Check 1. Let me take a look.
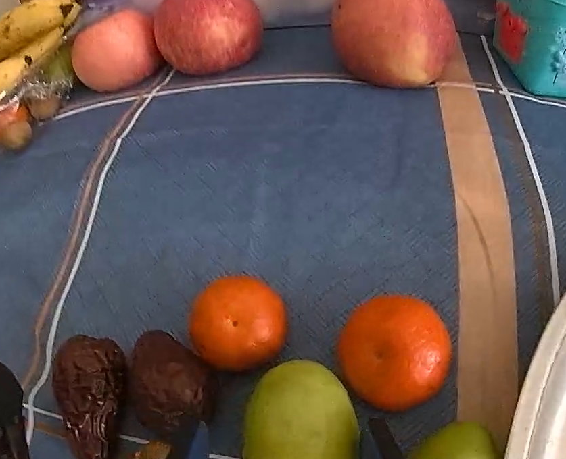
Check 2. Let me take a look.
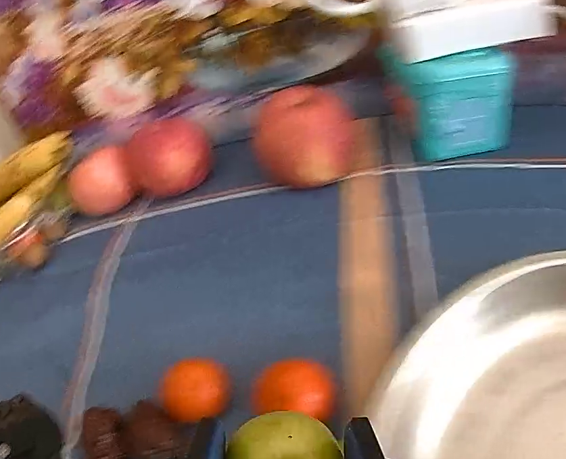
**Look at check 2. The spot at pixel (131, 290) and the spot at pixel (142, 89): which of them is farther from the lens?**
the spot at pixel (142, 89)

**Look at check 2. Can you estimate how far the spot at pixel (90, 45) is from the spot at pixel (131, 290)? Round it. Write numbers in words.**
ten inches

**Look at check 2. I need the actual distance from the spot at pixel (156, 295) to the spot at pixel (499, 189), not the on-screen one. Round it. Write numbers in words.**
ten inches

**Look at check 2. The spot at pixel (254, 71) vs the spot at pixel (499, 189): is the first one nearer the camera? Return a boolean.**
false

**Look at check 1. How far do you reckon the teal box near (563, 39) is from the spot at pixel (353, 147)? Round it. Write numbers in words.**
six inches

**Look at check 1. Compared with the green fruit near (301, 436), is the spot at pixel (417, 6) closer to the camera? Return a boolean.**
false

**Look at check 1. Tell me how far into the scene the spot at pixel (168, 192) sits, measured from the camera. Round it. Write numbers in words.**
nine inches

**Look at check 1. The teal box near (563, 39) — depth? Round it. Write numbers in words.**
seven inches

